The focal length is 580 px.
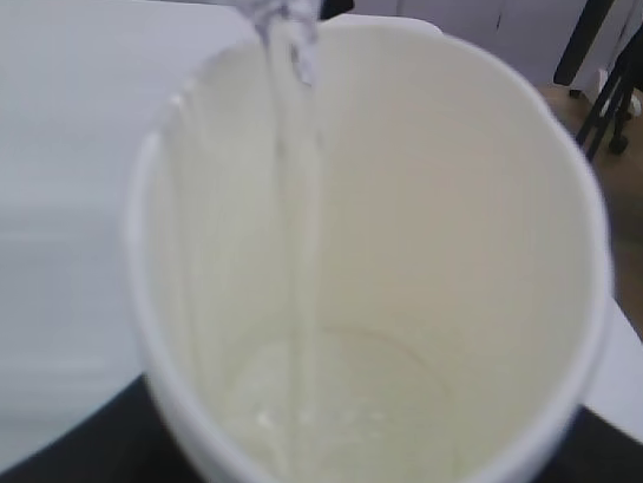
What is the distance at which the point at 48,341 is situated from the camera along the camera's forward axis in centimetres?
21.4

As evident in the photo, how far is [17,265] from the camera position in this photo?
24.1 cm

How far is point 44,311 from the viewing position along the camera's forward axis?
0.224 metres

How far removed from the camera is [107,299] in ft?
0.757

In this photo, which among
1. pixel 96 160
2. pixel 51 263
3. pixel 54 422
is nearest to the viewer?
pixel 54 422

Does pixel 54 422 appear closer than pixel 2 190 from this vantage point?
Yes

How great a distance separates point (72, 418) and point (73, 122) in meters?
0.189

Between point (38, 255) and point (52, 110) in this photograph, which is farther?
point (52, 110)

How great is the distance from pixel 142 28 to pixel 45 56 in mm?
77

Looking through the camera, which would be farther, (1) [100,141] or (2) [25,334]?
(1) [100,141]

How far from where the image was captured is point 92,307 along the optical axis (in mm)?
227

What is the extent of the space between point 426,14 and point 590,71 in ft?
1.654

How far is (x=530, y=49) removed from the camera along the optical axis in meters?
1.513

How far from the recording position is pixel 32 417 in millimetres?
192

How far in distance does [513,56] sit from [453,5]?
0.800ft

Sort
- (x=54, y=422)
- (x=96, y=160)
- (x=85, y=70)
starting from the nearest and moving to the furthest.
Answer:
(x=54, y=422) → (x=96, y=160) → (x=85, y=70)

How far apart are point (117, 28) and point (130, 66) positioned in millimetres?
64

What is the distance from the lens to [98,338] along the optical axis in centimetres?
21.7

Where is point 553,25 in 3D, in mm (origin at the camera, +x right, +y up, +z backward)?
(599, 556, -1472)

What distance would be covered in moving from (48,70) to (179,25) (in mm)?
114

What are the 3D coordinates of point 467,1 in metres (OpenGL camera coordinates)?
(0.357, 0.584, -1.392)

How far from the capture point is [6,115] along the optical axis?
323 millimetres

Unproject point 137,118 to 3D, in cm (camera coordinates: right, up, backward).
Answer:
(-10.6, 7.1, -33.4)
